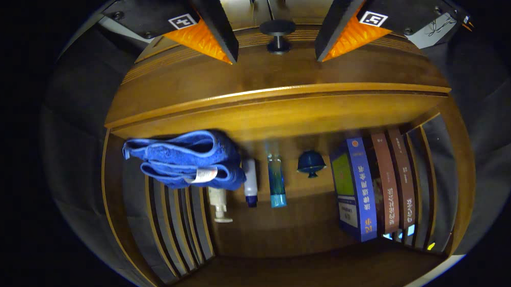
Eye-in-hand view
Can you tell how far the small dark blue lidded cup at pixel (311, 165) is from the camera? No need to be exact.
Around 40 centimeters.

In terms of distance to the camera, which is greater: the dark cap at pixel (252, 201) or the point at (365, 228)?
The dark cap at pixel (252, 201).

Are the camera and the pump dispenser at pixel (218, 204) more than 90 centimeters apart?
No.

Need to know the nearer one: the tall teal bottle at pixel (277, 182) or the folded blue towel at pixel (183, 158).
The folded blue towel.

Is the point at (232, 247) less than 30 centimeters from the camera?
No.

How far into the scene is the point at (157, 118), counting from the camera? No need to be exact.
Around 17 centimeters.

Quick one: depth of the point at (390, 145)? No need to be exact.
Around 29 centimeters.

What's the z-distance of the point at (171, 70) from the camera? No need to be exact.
Around 17 centimeters.

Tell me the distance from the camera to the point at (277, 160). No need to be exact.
Around 44 centimeters.

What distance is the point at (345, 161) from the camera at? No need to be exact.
Around 36 centimeters.

